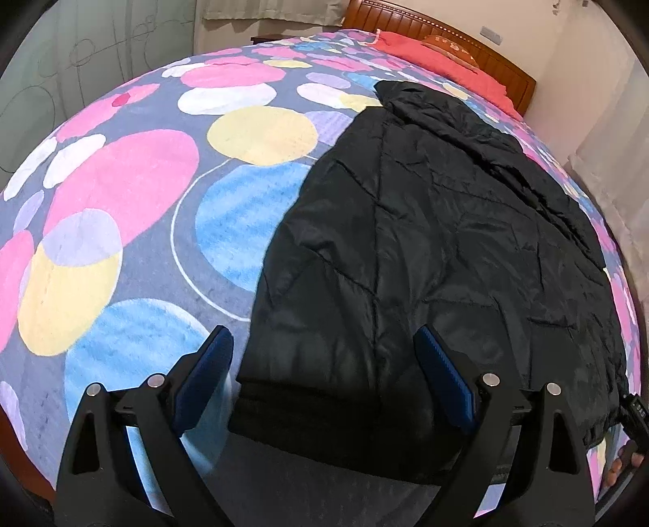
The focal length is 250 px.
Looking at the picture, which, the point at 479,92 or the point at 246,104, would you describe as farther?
the point at 479,92

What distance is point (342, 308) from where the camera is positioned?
0.108 metres

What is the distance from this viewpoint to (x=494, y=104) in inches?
35.76

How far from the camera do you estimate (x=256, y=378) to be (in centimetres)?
9.4

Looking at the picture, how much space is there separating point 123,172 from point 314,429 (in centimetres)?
21.8

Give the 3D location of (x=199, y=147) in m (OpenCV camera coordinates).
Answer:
(-0.105, -0.095, 0.173)

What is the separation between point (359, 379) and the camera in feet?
0.306

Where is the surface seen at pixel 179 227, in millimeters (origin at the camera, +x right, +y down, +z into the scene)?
(-88, -21, 131)

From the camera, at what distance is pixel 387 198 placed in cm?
14.6

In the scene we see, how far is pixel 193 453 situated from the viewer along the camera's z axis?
0.246 ft

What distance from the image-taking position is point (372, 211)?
0.460 ft

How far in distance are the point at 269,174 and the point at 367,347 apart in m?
0.136

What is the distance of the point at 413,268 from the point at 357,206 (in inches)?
1.84

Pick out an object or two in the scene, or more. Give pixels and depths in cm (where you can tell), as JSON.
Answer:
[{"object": "red pillow", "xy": [429, 53]}, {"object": "grey blanket", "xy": [134, 194], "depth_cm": 13.3}, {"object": "large black quilted jacket", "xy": [426, 243]}]

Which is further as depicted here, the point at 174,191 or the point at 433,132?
the point at 433,132

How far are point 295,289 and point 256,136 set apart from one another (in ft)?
0.511

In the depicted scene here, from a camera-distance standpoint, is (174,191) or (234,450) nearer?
(234,450)

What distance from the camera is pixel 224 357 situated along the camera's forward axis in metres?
0.096
